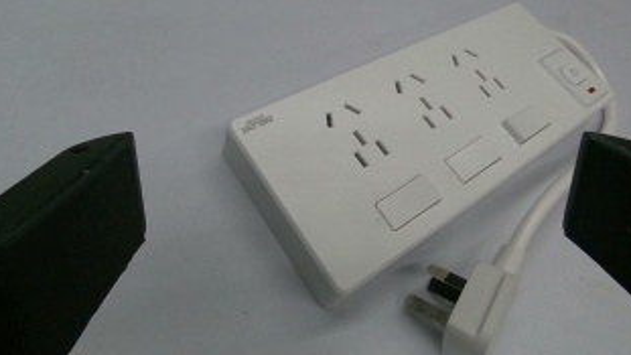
**Question:** Suppose a drawer is sized exactly for the power strip. Could the switch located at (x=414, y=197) go in it?
(A) no (B) yes
**Answer:** B

**Question:** Suppose a life-size photo of the switch is scaled to the real-world size of the power strip. Does it get enlarged?
(A) no (B) yes
**Answer:** B

